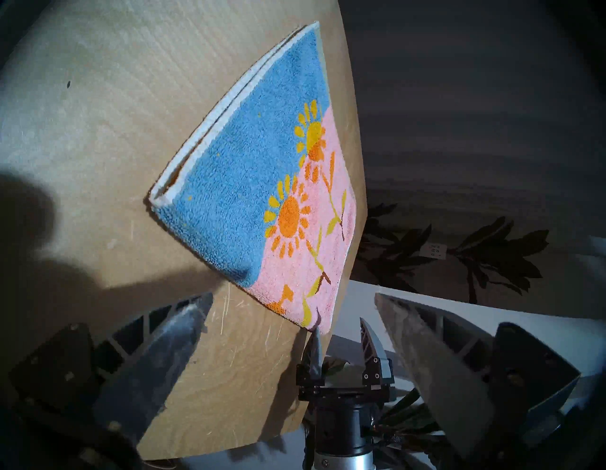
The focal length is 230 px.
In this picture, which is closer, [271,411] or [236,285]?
[236,285]

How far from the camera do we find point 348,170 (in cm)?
46.9

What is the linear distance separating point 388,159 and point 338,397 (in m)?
1.073

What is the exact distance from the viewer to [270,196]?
0.212 m

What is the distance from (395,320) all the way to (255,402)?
0.846ft

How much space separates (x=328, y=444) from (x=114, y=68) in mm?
397

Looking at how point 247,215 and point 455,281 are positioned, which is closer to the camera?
point 247,215

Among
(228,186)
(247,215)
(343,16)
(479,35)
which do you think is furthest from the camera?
(343,16)

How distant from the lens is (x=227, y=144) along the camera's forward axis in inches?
6.21

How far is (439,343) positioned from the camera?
0.218 ft

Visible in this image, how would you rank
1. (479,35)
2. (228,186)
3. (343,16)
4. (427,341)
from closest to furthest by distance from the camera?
(427,341)
(228,186)
(479,35)
(343,16)

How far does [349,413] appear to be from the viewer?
26.0 cm

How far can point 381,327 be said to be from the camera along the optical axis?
2.350 ft

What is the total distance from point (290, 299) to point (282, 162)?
15.1cm

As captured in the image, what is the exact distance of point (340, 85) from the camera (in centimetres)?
36.4

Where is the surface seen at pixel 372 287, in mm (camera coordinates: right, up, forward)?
(262, -192, 806)

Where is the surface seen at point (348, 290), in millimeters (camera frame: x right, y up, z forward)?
(179, -205, 826)

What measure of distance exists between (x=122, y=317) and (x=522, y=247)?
4.543 feet

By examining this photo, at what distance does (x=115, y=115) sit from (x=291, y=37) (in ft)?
0.679

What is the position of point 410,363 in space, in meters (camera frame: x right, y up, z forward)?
(0.043, -0.050, 0.082)

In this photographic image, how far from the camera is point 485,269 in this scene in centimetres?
101.9

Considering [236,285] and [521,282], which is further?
[521,282]

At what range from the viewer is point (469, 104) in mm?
761
